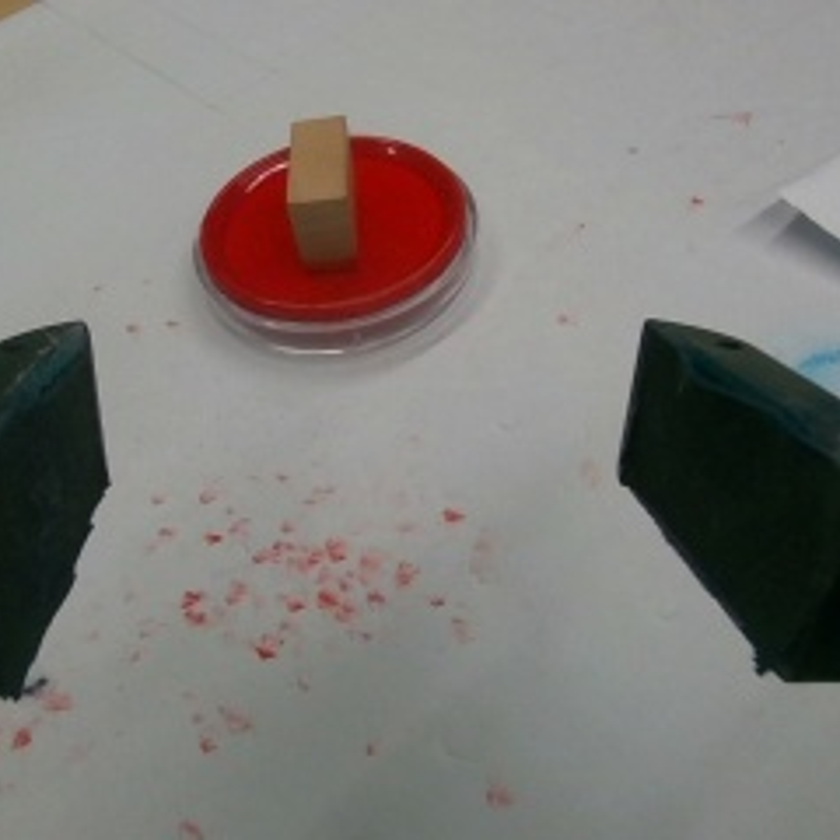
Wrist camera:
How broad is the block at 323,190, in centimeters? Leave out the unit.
1.6

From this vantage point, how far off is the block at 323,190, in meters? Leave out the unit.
0.186

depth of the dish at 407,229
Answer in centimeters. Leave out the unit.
20.9

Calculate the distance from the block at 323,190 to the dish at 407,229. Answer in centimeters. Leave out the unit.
3.3

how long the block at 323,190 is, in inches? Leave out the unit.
1.5

